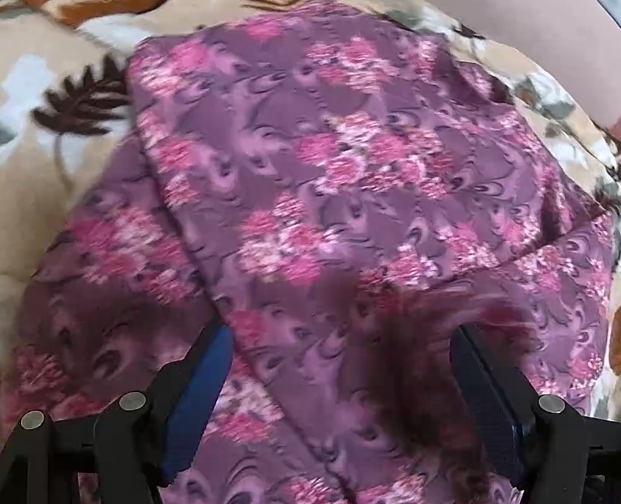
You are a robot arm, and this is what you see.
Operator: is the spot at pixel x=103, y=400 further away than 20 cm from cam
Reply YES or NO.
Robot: NO
